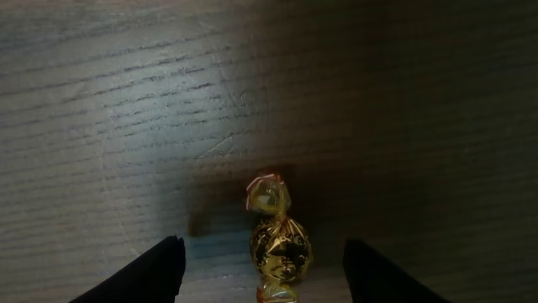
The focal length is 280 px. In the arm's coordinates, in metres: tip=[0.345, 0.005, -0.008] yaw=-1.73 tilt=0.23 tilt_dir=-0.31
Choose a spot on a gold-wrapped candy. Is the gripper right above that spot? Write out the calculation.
Gold-wrapped candy: pixel (279, 242)
Spot straight below the gripper: (268, 238)
Gap right in the image ~ 0.004 m
Gap up in the image ~ 0.003 m
Image right, in the arm's axes = (cos(yaw), sin(yaw)) = (cos(-1.73), sin(-1.73)) = (-0.159, -0.987)
Image up, in the arm's axes = (-sin(yaw), cos(yaw)) = (0.987, -0.159)
Move = gap right * image right + gap up * image up = 0.004 * (-0.159, -0.987) + 0.003 * (0.987, -0.159) = (0.002, -0.004) m
Goal = tip + move = (0.345, 0.005) + (0.002, -0.004) = (0.347, 0.001) m
Length of the move = sqrt(0.002**2 + (-0.004)**2) = 0.004 m
Lined up (within 0.02 m)? 0.004 < 0.02, so yes
